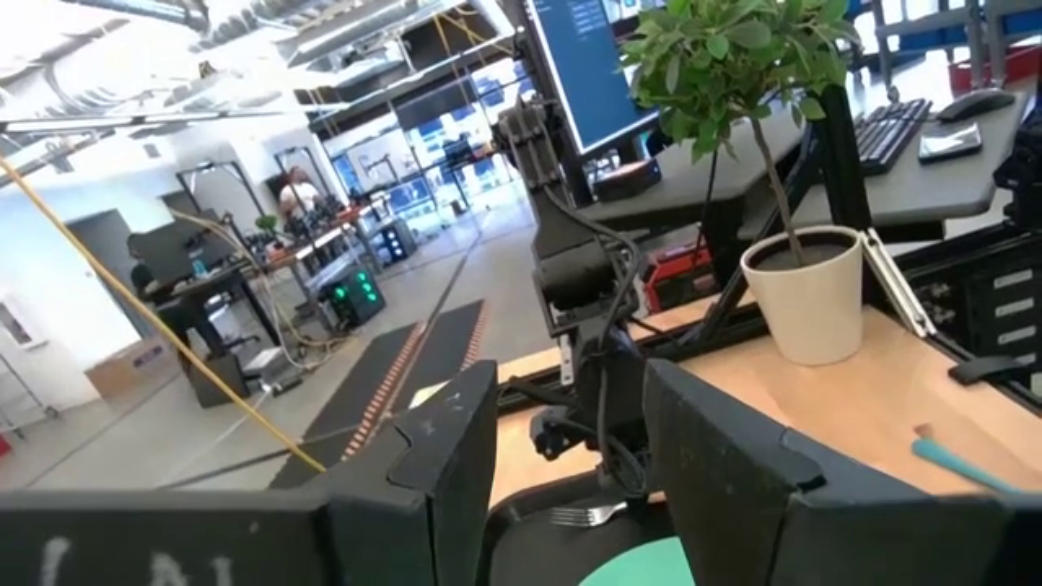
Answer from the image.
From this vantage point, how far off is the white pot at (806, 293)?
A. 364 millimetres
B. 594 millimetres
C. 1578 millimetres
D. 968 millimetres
B. 594 millimetres

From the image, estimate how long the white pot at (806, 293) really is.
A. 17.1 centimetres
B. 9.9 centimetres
A. 17.1 centimetres

